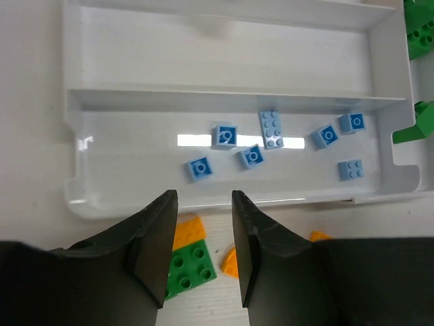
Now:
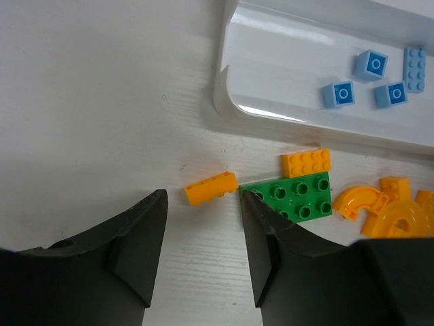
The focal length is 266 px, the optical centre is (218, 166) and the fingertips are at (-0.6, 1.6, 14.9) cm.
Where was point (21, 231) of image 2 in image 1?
out of view
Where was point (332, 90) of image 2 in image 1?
[190, 167]
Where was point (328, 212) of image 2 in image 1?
[209, 277]
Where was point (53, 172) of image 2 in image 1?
out of view
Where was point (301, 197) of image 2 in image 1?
[179, 270]
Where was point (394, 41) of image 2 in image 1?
[247, 108]
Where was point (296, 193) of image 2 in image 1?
[174, 267]
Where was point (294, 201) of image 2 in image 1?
[173, 274]
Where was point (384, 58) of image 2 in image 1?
[234, 128]
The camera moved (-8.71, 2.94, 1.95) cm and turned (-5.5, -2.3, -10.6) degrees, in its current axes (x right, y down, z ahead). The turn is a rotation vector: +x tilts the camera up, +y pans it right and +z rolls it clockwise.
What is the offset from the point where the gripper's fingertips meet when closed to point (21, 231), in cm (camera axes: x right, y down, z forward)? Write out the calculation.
Same point in image 1: out of view, so can't triangulate
Estimated depth ≈ 15.3 cm
Right of the camera ≈ -11.5 cm
Down from the camera ≈ 3.8 cm
From the fingertips = (right, down, depth) − fingertips = (-11.5, 3.8, 15.3) − (-0.6, 1.6, 14.9) = (-10.9, 2.2, 0.4) cm
Would the fingertips close on that exact spot? no
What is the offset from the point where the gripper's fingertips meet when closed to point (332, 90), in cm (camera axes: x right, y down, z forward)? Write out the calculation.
Same point in image 1: (190, 167)
Lens distortion: small
With the camera's turn undone = (190, 167) rotated by (5.5, 2.3, 10.6) degrees = (203, 137)
Parallax in x = 203 − 332 = -129 px
Pixels from centre = 203 − 218 = -15 px
Depth = (focal length × move right − pixels from centre × move ahead) ÷ parallax = (266 × (-8.71) − (-15) × 1.95) ÷ (-129) = (-2316.86 − (-29.25)) ÷ (-129) = -2287.61 ÷ (-129) = 17.7 cm
Right of the camera = (x − centre x) × depth ÷ focal length = (332 − 218) × 17.7 ÷ 266 = 7.6 cm
Down from the camera = (y − centre y) × depth ÷ focal length = (90 − 166) × 17.7 ÷ 266 = -5.1 cm
From the fingertips = (right, down, depth) − fingertips = (7.6, -5.1, 17.7) − (-0.6, 1.6, 14.9) = (8.2, -6.7, 2.8) cm
Would the fingertips close on that exact spot? no
